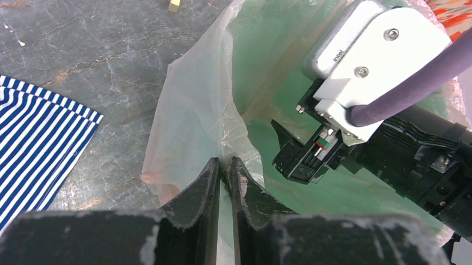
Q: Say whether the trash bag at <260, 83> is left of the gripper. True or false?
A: false
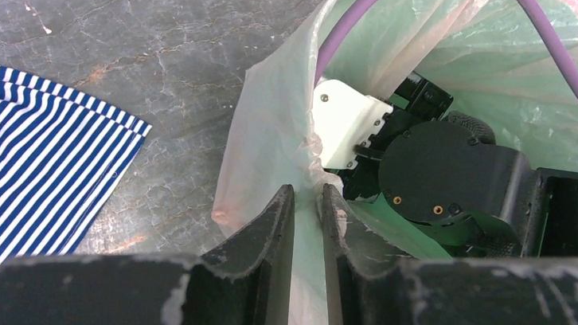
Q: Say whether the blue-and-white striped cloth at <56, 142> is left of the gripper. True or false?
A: true
